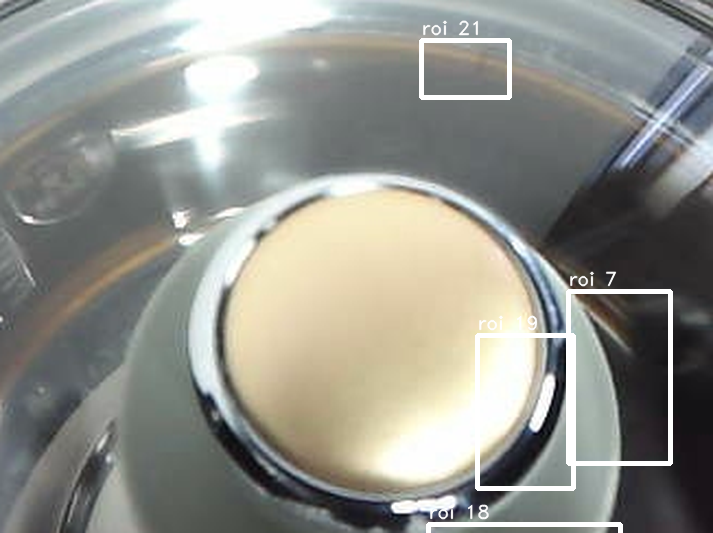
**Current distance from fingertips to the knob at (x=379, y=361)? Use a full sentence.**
Distance from the claw tips to the knob at (x=379, y=361) is estimated at 0.018m.

